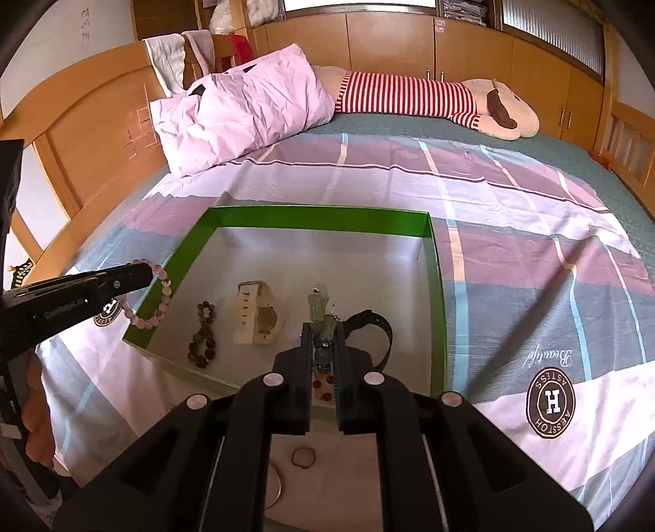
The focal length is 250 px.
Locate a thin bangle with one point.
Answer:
(280, 482)

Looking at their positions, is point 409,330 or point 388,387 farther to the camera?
point 409,330

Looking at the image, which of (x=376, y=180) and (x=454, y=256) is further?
(x=376, y=180)

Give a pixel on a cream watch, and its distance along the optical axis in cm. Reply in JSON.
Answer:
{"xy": [257, 313], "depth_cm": 21.5}

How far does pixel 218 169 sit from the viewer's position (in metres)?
0.568

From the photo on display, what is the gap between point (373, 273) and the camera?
0.298 m

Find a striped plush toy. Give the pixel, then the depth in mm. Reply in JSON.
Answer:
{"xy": [430, 100], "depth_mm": 719}

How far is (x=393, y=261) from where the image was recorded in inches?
12.06

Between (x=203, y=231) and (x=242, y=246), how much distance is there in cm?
6.5

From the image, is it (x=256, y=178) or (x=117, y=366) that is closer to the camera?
(x=117, y=366)

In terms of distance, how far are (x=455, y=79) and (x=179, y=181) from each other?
1179mm

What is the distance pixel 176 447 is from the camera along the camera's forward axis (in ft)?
0.145

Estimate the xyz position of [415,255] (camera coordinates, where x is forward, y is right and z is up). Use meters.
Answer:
(0.299, 0.115, 0.013)

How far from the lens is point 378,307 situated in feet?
0.871

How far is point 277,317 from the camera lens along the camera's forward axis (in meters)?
0.269

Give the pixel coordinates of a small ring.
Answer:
(303, 456)

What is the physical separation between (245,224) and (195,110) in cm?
52.7

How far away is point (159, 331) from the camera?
23.2 centimetres

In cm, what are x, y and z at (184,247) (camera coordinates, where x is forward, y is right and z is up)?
(26.8, -16.5, 2.3)

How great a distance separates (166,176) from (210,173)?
0.208 metres

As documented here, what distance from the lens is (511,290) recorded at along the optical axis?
254mm

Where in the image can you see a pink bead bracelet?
(151, 303)

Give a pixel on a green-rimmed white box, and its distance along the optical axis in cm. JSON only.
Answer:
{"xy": [319, 213], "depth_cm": 28.3}
